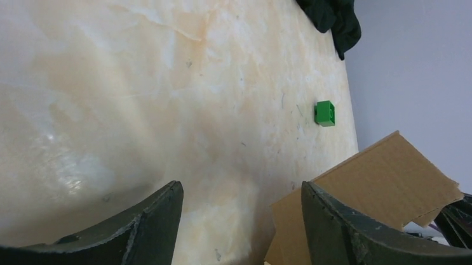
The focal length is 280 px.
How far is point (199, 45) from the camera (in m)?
0.190
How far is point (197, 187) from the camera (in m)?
0.181
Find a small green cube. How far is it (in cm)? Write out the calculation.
Location: (324, 110)
Edges: (324, 101), (324, 126)
Apparent span = 126 - 101 = 25 px
True span ≈ 3.8 cm
Depth = focal length * true span / apparent span = 280 * 3.8 / 25 = 42.6 cm
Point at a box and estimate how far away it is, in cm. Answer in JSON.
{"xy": [387, 182], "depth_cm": 17.9}
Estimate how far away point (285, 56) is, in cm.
32.7
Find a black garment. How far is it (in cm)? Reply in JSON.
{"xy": [330, 14], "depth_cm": 47.0}
